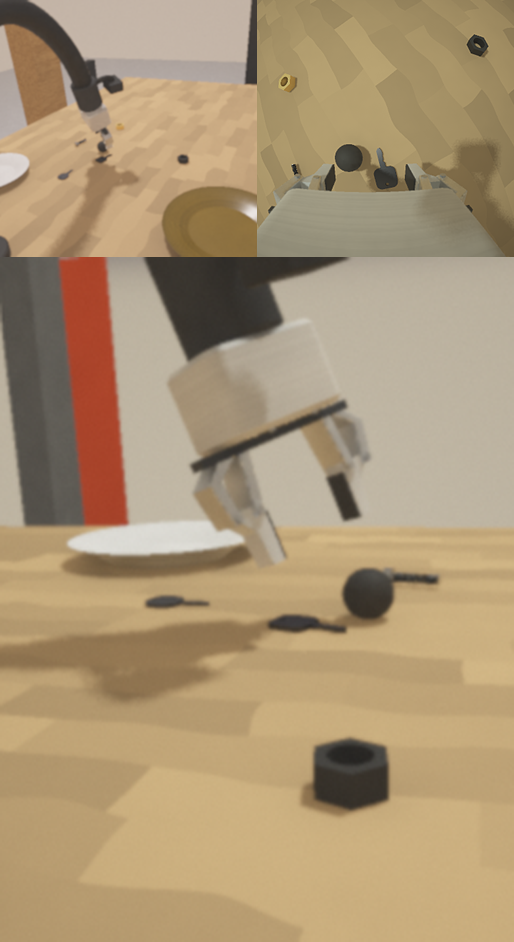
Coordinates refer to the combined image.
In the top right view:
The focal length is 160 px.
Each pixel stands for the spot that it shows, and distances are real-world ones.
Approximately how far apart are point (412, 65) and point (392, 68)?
0.026 metres

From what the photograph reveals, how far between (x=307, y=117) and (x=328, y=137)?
47mm

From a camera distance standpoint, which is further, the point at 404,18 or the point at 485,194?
the point at 404,18

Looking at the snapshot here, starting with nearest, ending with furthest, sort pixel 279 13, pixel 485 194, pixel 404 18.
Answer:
pixel 485 194 < pixel 404 18 < pixel 279 13

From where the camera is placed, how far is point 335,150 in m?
0.202

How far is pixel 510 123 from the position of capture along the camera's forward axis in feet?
0.560

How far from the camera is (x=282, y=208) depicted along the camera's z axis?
4.5cm

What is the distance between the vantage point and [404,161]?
0.188 m

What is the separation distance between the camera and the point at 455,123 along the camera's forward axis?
0.183 m

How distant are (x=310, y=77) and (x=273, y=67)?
0.101 m

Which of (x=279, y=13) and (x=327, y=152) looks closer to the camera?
(x=327, y=152)

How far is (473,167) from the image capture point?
0.175 m

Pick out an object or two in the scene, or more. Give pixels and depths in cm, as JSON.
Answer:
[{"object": "ball", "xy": [348, 157], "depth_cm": 16.6}, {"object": "key", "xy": [385, 173], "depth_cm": 18.6}, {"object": "nut", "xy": [290, 84], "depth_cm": 20.9}]

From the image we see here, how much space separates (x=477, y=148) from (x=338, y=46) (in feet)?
0.780

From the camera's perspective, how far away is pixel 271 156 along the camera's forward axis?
0.718ft

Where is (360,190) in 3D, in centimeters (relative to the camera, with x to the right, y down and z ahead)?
(-3.1, 7.8, 19.3)

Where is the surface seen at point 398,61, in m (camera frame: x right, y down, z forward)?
(0.018, -0.087, 0.199)

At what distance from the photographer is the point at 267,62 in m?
0.240
